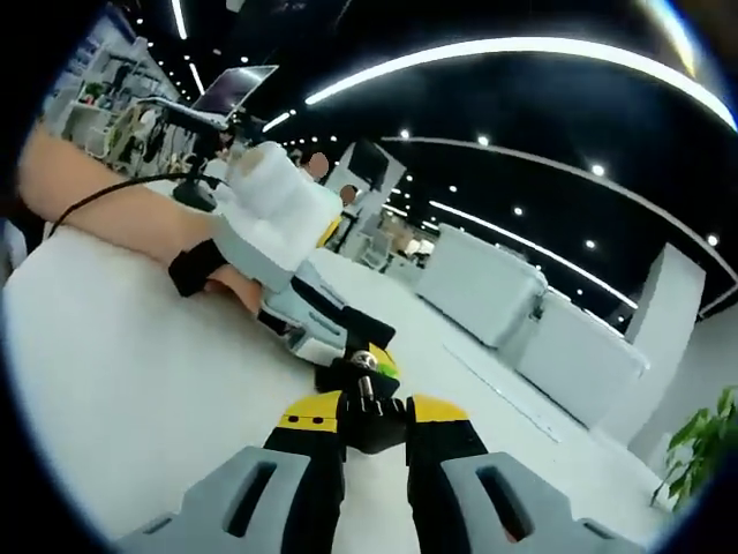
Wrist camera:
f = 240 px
### Please estimate how far the point at [351, 90] lies from the point at [476, 128]. Report lengths in inches. Leave out the unit.
85.7

### Give the 3D distance separating the point at [227, 338] and the point at [210, 394]. Report lengths in inches. Leave out the unit.
2.1

### Which has the lower depth value, the point at [187, 386] or the point at [476, 128]?
point at [187, 386]

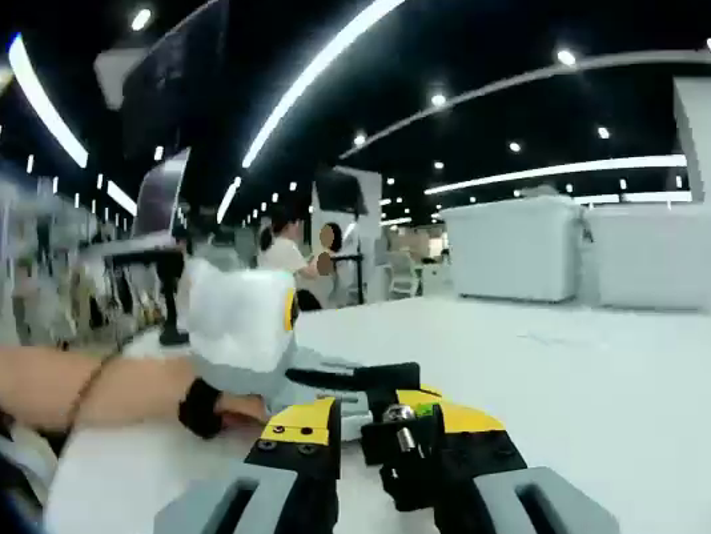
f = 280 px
### Please estimate how far the point at [610, 346] lies from the point at [227, 440]. Report lengths in inches. Leave out the unit.
18.1

### Give the 3D distance separating the point at [581, 470] and the point at [193, 312]. Report lengths in inches. Leave out the unit.
9.7

### Which has the lower depth value, the point at [432, 37] or the point at [626, 282]?
point at [626, 282]

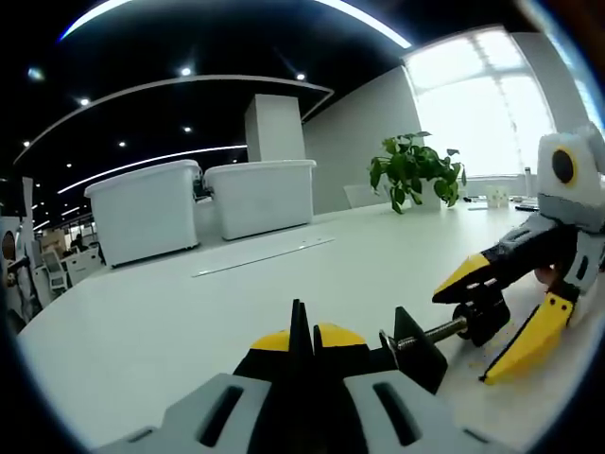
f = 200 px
### Please estimate how far the point at [251, 355] lies from the point at [221, 215]. Report lengths in inches. Leave out the unit.
23.9

### Give the 3D distance separating the point at [343, 270] and the point at [369, 210]. Report lengths in inches. Leave out the unit.
30.3

### Which has the lower depth value, the point at [369, 210] or the point at [197, 289]?
point at [197, 289]

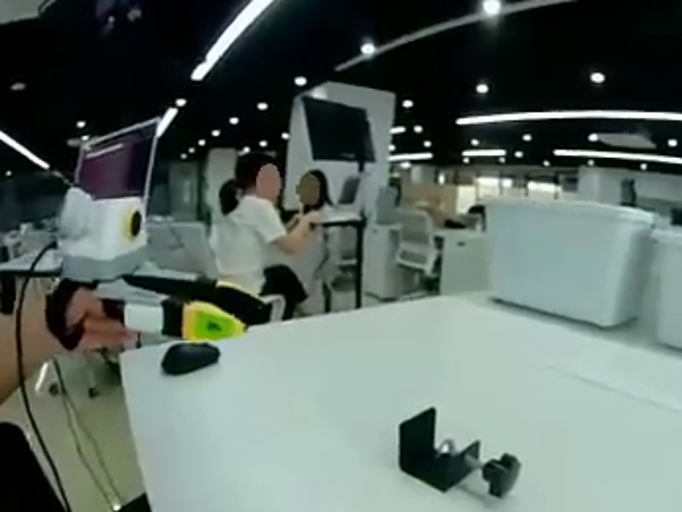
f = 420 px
### Please estimate how far the point at [304, 79] lies from the point at [472, 14]. Report lengths in inches. Leave out the unit.
100.2

### Give the 3D distance separating the point at [426, 247] and the point at [590, 113]. Report lengths in inches. Leave out the unit.
119.7

### Which has the lower depth value, the point at [426, 247] or the point at [164, 71]?
point at [426, 247]

